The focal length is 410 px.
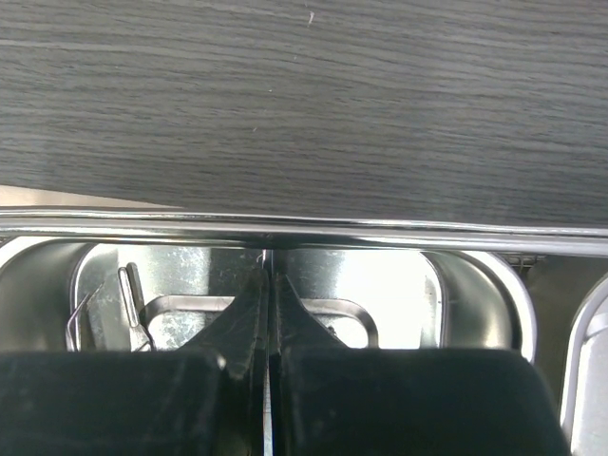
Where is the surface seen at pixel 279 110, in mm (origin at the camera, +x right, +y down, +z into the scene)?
(-10, -45, 159)

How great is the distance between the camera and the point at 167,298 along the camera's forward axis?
155 millimetres

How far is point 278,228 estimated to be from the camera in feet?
0.311

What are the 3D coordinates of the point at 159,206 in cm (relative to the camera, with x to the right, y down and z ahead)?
(-5.8, -0.9, 16.0)

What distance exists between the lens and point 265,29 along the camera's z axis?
155mm

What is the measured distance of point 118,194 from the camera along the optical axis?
15.9 centimetres

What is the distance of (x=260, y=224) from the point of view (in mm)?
95

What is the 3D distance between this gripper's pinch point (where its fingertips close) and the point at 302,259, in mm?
18

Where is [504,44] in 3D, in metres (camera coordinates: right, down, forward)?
(0.075, -0.069, 0.160)

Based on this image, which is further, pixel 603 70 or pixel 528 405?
pixel 603 70

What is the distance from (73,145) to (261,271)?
3.55 inches

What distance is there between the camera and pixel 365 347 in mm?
161

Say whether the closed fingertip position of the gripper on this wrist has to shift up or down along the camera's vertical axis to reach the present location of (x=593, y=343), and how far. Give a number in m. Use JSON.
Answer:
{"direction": "down", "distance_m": 0.025}

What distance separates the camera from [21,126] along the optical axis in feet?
0.507

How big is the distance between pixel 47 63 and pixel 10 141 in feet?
0.112

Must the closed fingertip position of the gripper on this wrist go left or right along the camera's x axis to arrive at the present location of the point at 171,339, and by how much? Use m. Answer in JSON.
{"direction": "left", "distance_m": 0.039}

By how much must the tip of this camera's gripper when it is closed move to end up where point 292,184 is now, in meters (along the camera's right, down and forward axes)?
(0.008, -0.037, 0.013)

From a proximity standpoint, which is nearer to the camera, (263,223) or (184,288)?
(263,223)

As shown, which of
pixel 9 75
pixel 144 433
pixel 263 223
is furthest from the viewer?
pixel 9 75

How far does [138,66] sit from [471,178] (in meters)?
0.136

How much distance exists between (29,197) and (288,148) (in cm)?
10.6

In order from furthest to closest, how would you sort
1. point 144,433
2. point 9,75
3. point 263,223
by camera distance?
point 9,75, point 263,223, point 144,433

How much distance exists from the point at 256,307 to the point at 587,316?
0.091 m

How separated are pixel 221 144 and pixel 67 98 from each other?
0.063 m

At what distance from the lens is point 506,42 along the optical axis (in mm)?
160

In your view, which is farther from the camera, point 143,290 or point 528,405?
point 143,290

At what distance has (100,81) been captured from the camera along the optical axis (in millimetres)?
154
